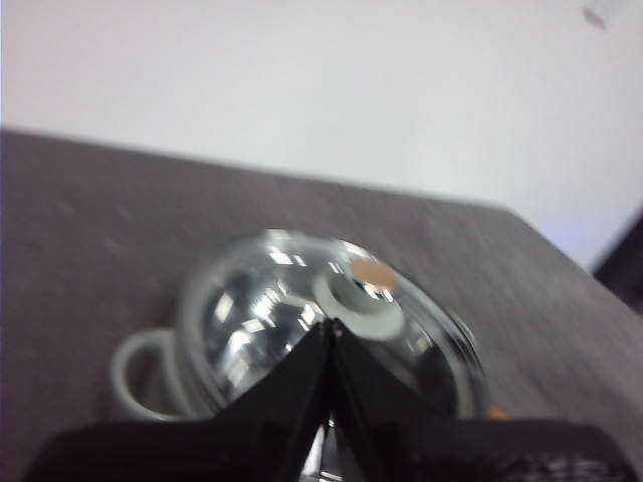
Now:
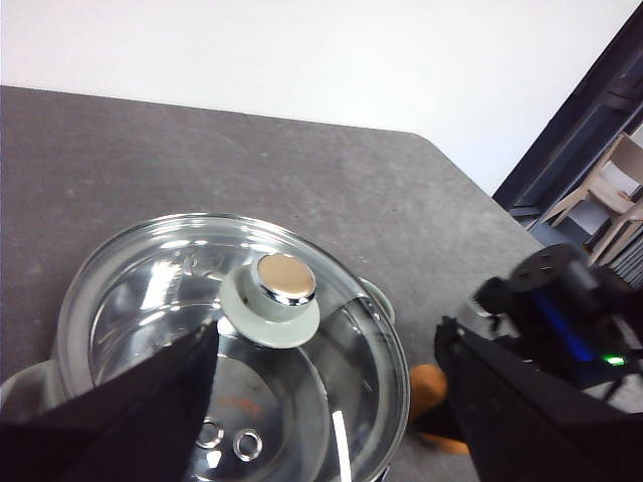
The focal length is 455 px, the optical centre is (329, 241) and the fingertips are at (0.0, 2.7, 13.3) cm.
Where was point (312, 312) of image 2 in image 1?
[395, 310]
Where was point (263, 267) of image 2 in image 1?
[354, 264]
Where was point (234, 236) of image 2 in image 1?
[323, 254]
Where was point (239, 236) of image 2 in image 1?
[327, 254]
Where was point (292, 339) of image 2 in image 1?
[377, 331]
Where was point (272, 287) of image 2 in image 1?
[361, 280]
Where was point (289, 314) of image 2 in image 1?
[376, 308]
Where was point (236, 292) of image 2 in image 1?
[329, 290]
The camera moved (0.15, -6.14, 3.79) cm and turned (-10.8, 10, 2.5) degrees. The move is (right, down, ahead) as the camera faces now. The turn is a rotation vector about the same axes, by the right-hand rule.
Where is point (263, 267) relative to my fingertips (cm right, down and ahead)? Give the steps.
Same point in image 1: (354, 264)
Lens distortion: small
Without the rotation = (354, 264) rotated by (10.8, -10, -2.5) degrees = (273, 178)
Shift in y = 178 - 267 = -89 px
Pixels from centre = 178 - 241 = -63 px
Depth = (focal length × move down - pixels from centre × move ahead) / shift = (455 × (-6.14) - (-63) × 3.79) / (-89) = (-2793.7 - (-238.77)) / (-89) = -2554.93 / (-89) = 28.7 cm
Right of the camera = (x - centre x) × depth / focal length = (263 - 329) × 28.7 / 455 = -4.2 cm
Down from the camera = (y - centre y) × depth / focal length = (267 - 241) × 28.7 / 455 = 1.6 cm
From the fingertips = (right, down, depth) - fingertips = (-4.2, 1.6, 28.7) - (0.0, 2.7, 13.3) = (-4.2, -1.1, 15.4) cm
If I closed now, would that point be between the fingertips? no
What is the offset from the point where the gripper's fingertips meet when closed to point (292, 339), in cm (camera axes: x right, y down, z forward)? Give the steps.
Same point in image 1: (377, 331)
Lens distortion: small
Without the rotation = (377, 331) rotated by (10.8, -10, -2.5) degrees = (299, 243)
Shift in y = 243 - 339 = -96 px
Pixels from centre = 243 - 241 = 2 px
Depth = (focal length × move down - pixels from centre × move ahead) / shift = (455 × (-6.14) - 2 × 3.79) / (-96) = (-2793.7 - 7.58) / (-96) = -2801.28 / (-96) = 29.2 cm
Right of the camera = (x - centre x) × depth / focal length = (292 - 329) × 29.2 / 455 = -2.4 cm
Down from the camera = (y - centre y) × depth / focal length = (339 - 241) × 29.2 / 455 = 6.3 cm
From the fingertips = (right, down, depth) - fingertips = (-2.4, 6.3, 29.2) - (0.0, 2.7, 13.3) = (-2.4, 3.6, 15.9) cm
If I closed now, would that point be between the fingertips? no
